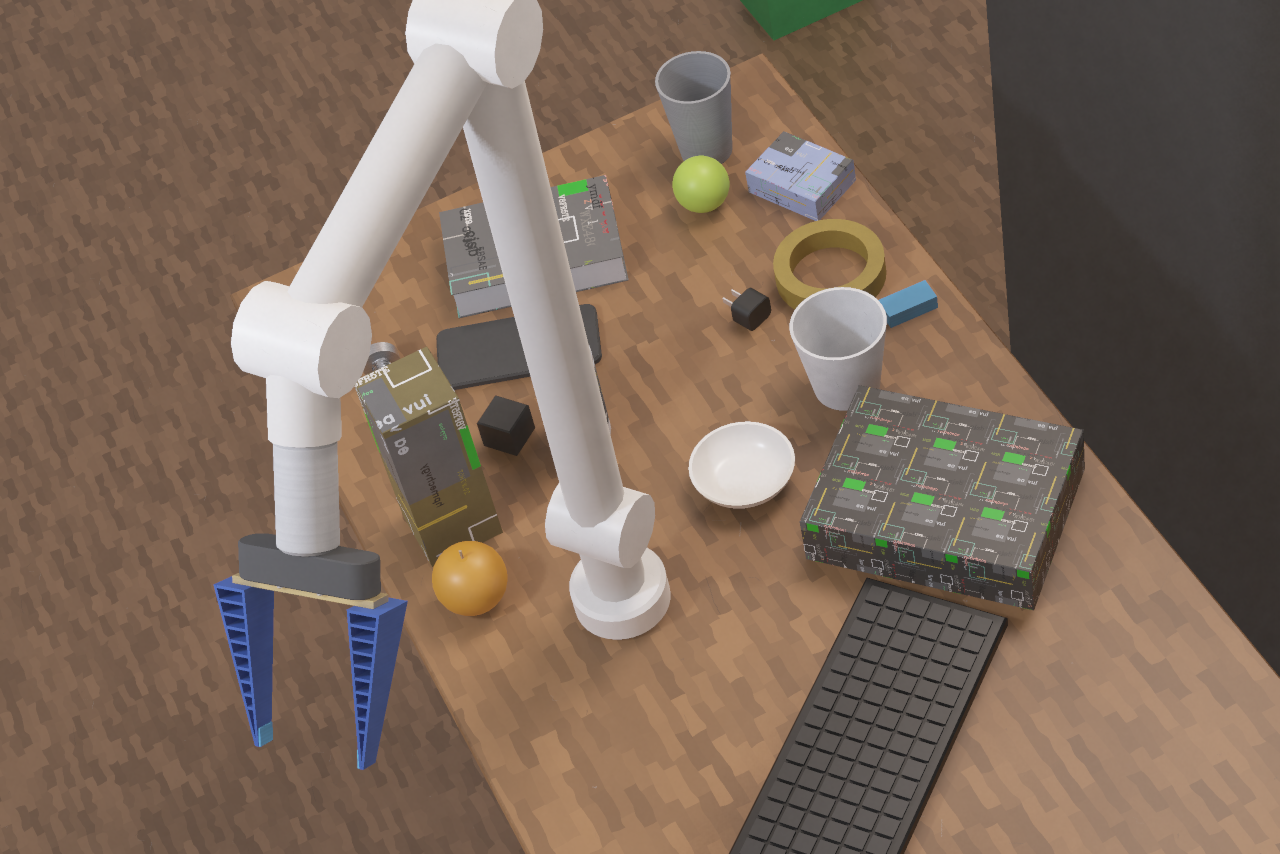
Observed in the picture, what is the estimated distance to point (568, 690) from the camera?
7.227ft

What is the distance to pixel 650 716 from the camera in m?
2.17

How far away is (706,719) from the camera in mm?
2161

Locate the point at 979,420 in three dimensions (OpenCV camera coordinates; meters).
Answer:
(0.300, -0.006, 2.248)

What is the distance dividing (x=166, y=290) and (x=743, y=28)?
0.95 m

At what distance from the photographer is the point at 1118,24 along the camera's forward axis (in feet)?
8.21

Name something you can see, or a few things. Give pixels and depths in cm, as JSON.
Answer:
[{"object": "ball", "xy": [701, 184], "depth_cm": 250.3}, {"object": "plug", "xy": [749, 308], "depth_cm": 241.6}]

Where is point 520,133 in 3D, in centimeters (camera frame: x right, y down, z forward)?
(-8.5, -20.8, 180.3)

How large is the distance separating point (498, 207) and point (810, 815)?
22.64 inches

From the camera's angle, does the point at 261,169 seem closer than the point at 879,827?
No

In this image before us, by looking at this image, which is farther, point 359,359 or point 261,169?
point 261,169

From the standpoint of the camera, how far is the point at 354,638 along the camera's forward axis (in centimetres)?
176.0

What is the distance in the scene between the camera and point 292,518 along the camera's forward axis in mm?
1755

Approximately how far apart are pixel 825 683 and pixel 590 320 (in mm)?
497

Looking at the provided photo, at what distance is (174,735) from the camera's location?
10.451 feet

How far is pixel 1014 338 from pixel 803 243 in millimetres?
803

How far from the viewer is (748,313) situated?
2.41m

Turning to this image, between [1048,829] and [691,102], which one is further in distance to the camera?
[691,102]
